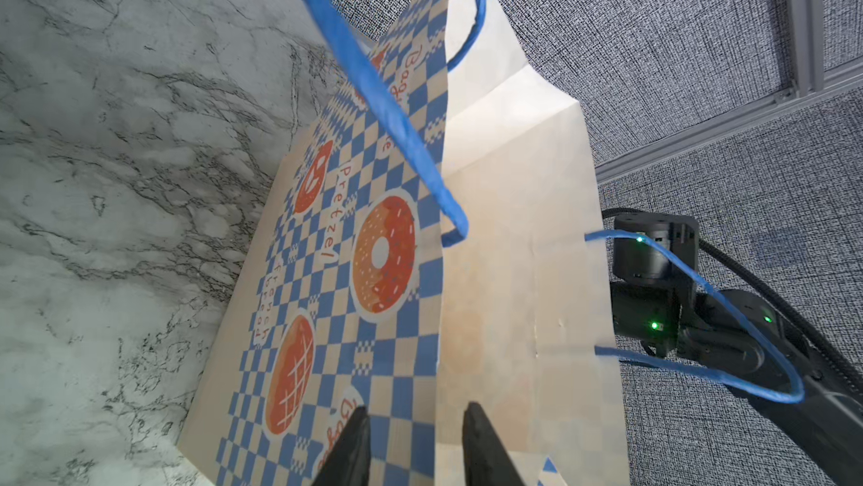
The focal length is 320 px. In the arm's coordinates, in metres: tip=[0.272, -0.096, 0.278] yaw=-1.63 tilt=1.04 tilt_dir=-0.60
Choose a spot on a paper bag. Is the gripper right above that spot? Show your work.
Paper bag: pixel (336, 336)
Spot straight below the gripper: (411, 414)
Error right in the image ≈ 0.000 m
Error up in the image ≈ 0.023 m
Image right, in the arm's axes = (cos(yaw), sin(yaw)) = (cos(-1.63), sin(-1.63)) = (-0.059, -0.998)
Image up, in the arm's axes = (-sin(yaw), cos(yaw)) = (0.998, -0.059)
Move = error right × image right + error up × image up = 0.000 × (-0.059, -0.998) + 0.023 × (0.998, -0.059) = (0.023, -0.001) m
Target = tip + move = (0.272, -0.096) + (0.023, -0.001) = (0.295, -0.097) m
Distance to move = √(0.023² + (-0.001)²) = 0.023 m
Lined up (within 0.02 m)? 0.023 ≥ 0.02, so no
